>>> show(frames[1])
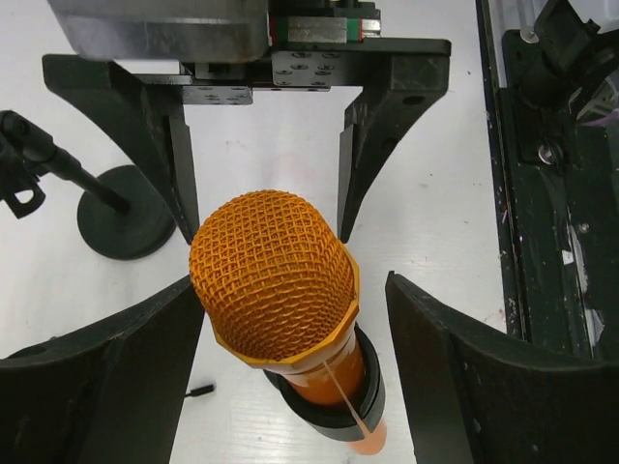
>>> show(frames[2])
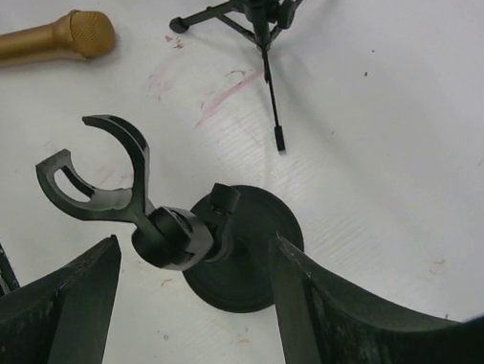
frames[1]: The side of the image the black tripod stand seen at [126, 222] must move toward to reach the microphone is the right.
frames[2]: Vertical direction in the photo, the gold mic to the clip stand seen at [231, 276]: down.
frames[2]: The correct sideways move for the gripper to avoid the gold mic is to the right.
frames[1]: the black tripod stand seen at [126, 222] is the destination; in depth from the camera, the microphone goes farther
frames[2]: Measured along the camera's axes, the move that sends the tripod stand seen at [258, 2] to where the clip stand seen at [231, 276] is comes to 19 mm left, 222 mm down and 52 mm forward.
